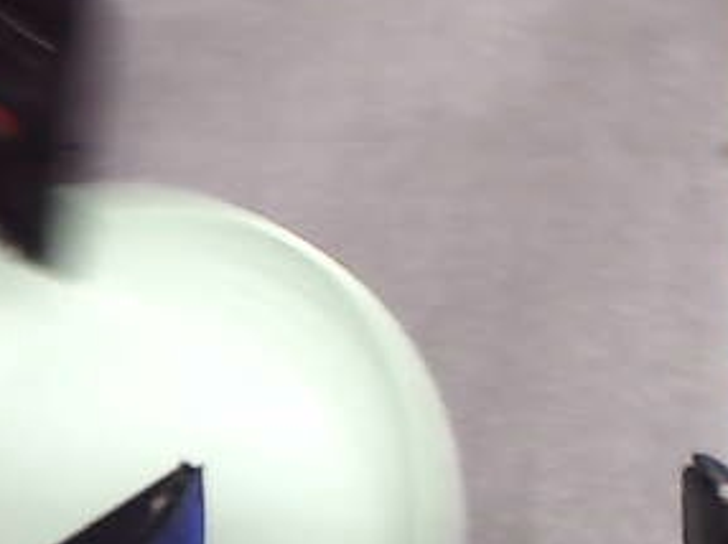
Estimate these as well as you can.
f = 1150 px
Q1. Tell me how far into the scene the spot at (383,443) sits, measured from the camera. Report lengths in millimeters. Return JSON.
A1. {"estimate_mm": 370}

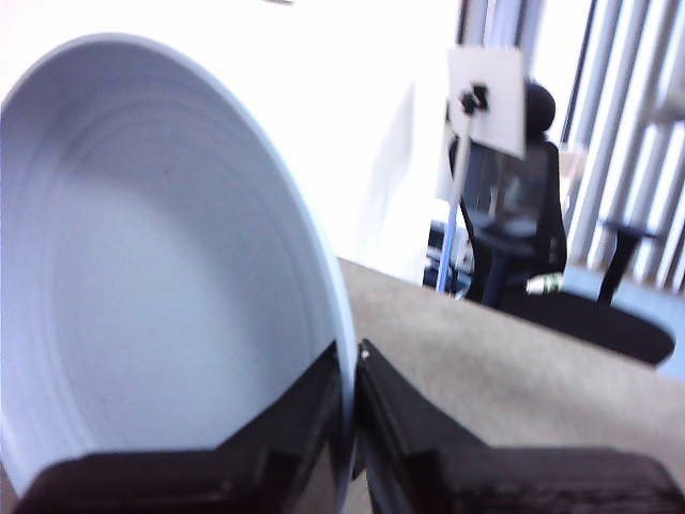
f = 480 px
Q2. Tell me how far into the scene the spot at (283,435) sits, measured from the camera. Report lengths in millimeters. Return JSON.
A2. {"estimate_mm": 83}

